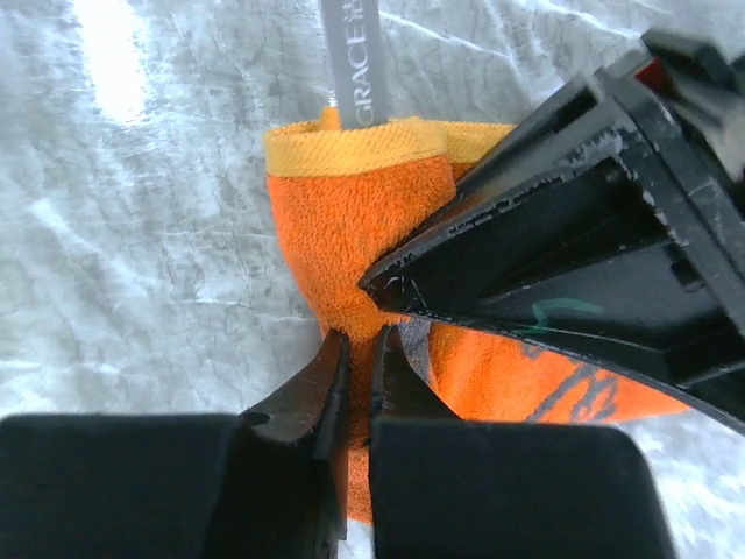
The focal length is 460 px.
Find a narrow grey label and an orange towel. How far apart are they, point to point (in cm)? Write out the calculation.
Narrow grey label: at (350, 20), depth ≈ 13.8 cm
Orange towel: at (350, 191), depth ≈ 12.2 cm
Gap in the image plane ≈ 5.5 cm
Depth gap = 13.8 - 12.2 = 1.6 cm
Distance = √(gap in the image plane² + depth gap²) = √(5.5² + 1.6²) = 5.7 cm
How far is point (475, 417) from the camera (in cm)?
17.9
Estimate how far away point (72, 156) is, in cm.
13.2
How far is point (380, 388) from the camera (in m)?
0.092
